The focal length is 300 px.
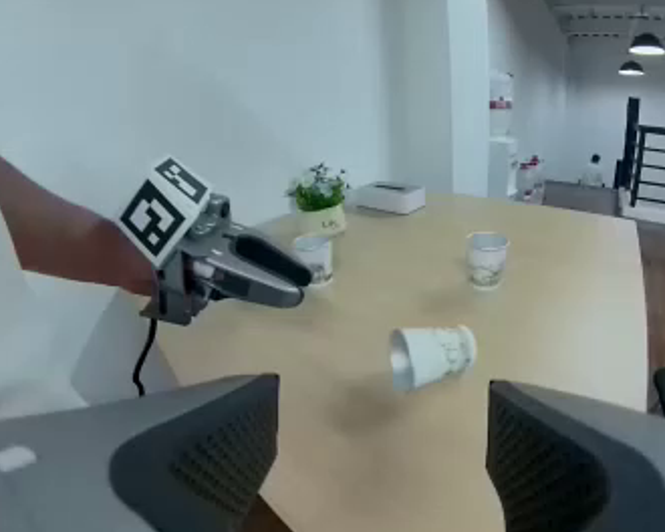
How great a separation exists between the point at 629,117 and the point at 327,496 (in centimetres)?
453.1

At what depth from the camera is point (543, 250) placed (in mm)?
565

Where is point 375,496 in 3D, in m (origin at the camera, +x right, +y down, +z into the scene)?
(0.032, 0.205, 0.238)

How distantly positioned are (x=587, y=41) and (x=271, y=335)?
6.052 metres

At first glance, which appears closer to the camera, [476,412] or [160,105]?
[476,412]

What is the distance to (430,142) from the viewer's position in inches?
50.82

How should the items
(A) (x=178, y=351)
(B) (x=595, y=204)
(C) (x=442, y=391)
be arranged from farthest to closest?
(B) (x=595, y=204) > (A) (x=178, y=351) > (C) (x=442, y=391)

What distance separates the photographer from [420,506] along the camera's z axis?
0.221 m

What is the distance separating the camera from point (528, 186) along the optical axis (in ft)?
8.571

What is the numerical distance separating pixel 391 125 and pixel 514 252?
0.944 meters

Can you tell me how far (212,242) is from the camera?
11.81 inches

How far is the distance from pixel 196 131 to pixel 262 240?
605 millimetres

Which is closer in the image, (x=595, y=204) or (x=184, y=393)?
(x=184, y=393)

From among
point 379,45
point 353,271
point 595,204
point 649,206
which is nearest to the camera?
point 353,271

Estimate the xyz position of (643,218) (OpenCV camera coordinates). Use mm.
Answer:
(3330, -433, 2254)

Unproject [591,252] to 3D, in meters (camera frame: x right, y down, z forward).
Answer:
(0.553, -0.016, 0.516)

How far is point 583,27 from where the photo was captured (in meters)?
2.963

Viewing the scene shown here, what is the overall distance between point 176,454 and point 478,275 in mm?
518

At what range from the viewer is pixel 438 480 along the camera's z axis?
0.238 meters

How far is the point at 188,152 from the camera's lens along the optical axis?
0.766 metres

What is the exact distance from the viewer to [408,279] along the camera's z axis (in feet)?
1.827

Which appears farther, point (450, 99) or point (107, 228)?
point (450, 99)

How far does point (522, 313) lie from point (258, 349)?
0.400 metres
